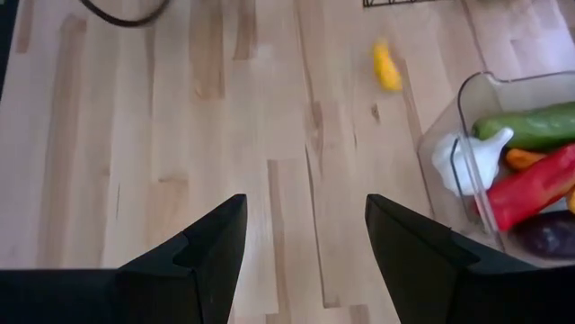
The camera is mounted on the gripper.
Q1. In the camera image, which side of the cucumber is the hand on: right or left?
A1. left

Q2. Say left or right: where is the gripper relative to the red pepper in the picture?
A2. left

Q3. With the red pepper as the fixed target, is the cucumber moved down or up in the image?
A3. down

